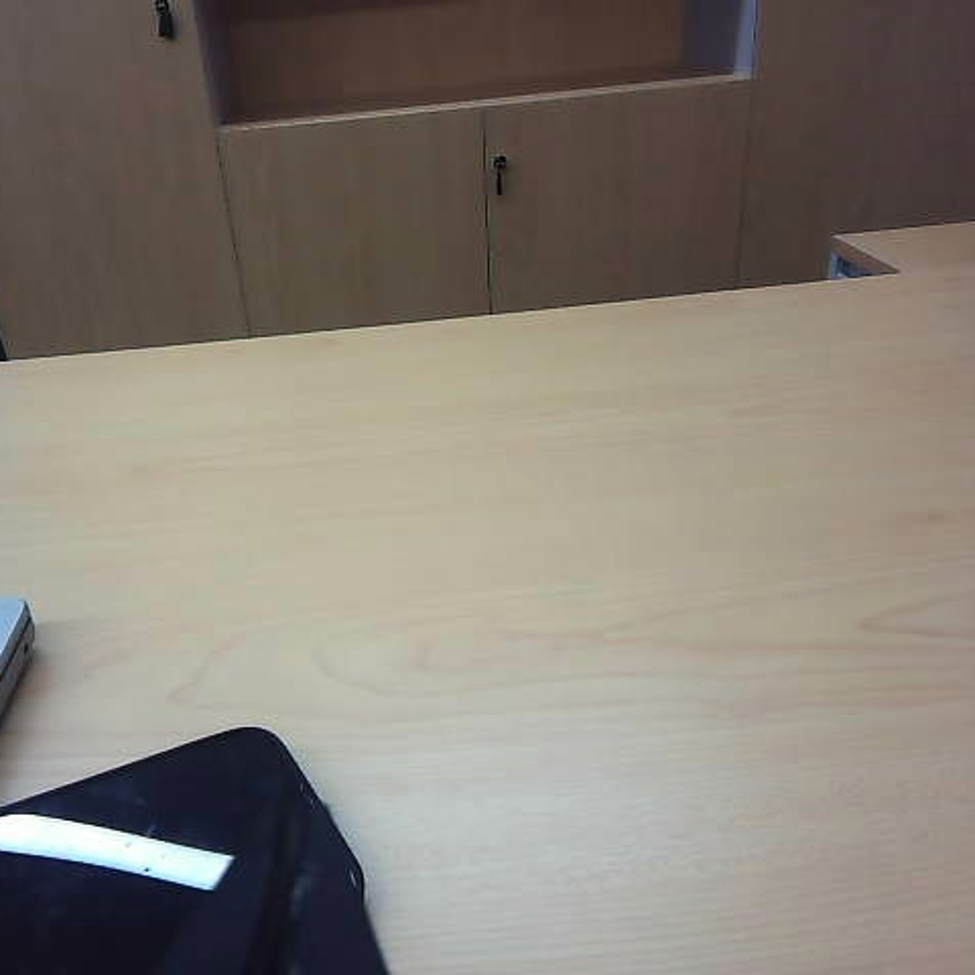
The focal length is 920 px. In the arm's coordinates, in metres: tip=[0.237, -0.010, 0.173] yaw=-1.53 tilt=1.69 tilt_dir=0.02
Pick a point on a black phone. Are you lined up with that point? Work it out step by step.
Black phone: at (198, 858)
Spot straight below the gripper: below the picture
Offset right in the picture ~ -0.059 m
Offset up in the picture ~ 0.129 m
Picture right, in the arm's axes = (cos(yaw), sin(yaw)) = (cos(-1.53), sin(-1.53)) = (0.041, -0.999)
Picture up, in the arm's axes = (-sin(yaw), cos(yaw)) = (0.999, 0.041)
Move = offset right * picture right + offset up * picture up = -0.059 * (0.041, -0.999) + 0.129 * (0.999, 0.041) = (0.126, 0.064) m
New position = tip + move = (0.237, -0.010) + (0.126, 0.064) = (0.363, 0.054) m
Length of the move = sqrt(0.126**2 + 0.064**2) = 0.141 m
Lined up (within 0.02 m)? 0.141 >= 0.02, so no
